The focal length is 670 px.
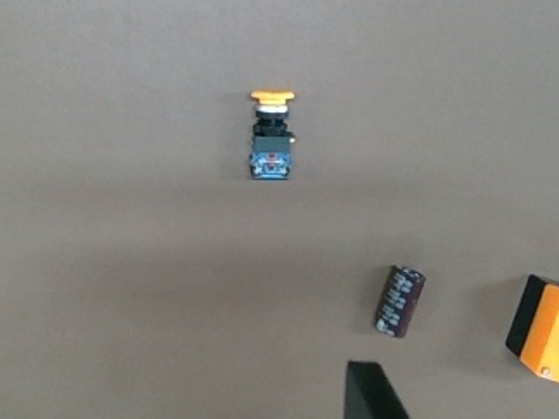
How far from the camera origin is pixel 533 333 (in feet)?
2.147

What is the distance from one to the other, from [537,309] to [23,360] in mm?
488

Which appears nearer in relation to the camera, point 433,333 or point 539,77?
point 539,77

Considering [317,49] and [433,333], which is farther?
[433,333]

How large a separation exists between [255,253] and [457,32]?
279 millimetres

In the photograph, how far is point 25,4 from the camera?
57.5cm

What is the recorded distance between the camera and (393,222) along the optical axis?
0.657 m

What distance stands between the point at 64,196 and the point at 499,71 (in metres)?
0.422

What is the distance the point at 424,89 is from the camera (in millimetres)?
633

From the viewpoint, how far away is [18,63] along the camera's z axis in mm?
585

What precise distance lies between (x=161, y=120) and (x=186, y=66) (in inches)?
2.15

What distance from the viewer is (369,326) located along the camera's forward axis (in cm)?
67.7

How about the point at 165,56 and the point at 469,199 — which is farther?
the point at 469,199

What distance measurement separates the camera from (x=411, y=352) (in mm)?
687

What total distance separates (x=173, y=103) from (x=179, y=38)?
0.194 feet

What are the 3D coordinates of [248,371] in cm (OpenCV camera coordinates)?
(-3.2, 15.6, 67.3)

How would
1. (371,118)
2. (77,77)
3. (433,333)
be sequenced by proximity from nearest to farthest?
1. (77,77)
2. (371,118)
3. (433,333)

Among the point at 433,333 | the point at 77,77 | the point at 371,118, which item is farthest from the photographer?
the point at 433,333

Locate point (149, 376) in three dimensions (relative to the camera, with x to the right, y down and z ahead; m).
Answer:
(-0.128, 0.162, 0.664)

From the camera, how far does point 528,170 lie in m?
0.661

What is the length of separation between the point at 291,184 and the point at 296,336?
150 mm

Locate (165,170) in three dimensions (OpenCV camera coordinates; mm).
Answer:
(-108, -37, 622)

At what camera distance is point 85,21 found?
23.00 inches
